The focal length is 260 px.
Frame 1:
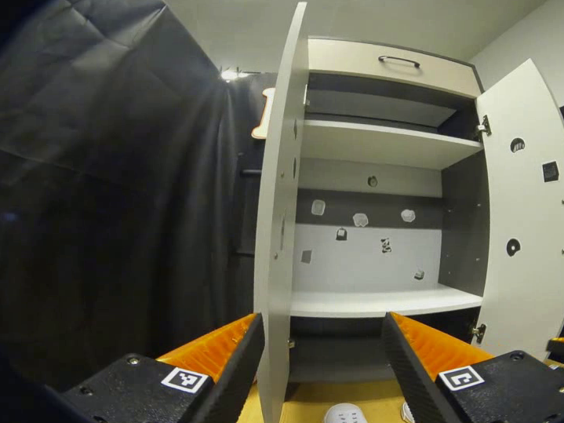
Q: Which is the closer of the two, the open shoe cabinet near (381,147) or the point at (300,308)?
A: The point at (300,308)
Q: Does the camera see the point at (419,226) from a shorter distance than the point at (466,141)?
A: No
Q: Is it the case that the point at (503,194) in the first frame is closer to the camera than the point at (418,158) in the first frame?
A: Yes
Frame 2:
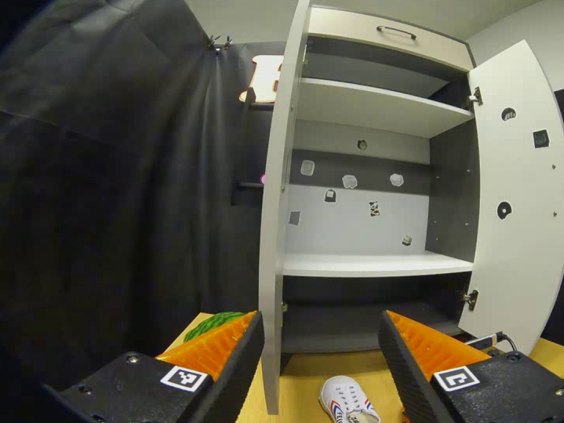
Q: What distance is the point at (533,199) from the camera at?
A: Roughly 27.0 cm
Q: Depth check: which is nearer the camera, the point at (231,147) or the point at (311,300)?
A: The point at (311,300)
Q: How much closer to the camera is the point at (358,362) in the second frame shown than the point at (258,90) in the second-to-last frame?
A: 54.0 cm
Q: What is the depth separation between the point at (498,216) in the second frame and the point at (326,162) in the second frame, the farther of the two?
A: Roughly 34.6 cm
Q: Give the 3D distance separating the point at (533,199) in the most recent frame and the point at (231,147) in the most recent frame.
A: Roughly 97.1 cm
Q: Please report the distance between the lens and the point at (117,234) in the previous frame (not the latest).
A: Roughly 57.8 cm
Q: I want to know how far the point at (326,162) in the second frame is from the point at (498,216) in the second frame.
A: Roughly 49.7 cm
